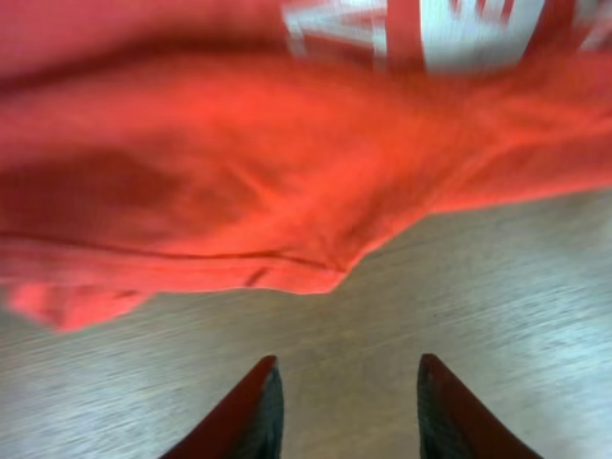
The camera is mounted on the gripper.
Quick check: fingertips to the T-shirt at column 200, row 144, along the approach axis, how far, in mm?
The forward distance from the fingertips along the tool axis to the T-shirt is 96 millimetres.
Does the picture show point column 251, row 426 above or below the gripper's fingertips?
Point column 251, row 426 appears below the gripper's fingertips in the picture.
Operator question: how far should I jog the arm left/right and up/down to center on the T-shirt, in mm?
Pointing the fingers straight at the T-shirt calls for a shift of 62 millimetres to the left and 29 millimetres up.
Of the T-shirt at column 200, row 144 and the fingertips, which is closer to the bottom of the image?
The fingertips are nearer the bottom of the image than the T-shirt at column 200, row 144.
